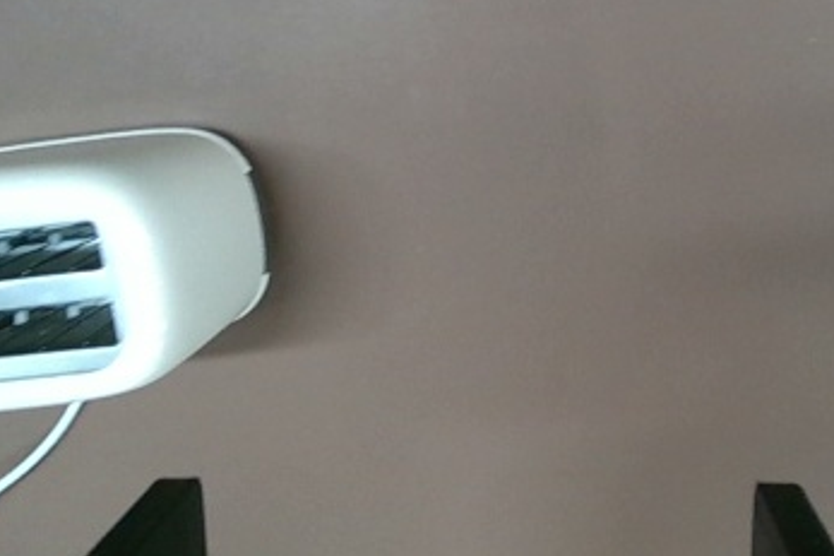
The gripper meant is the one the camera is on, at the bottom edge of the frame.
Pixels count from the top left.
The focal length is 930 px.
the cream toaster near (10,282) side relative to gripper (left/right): Left.
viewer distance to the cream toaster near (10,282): 50 cm.
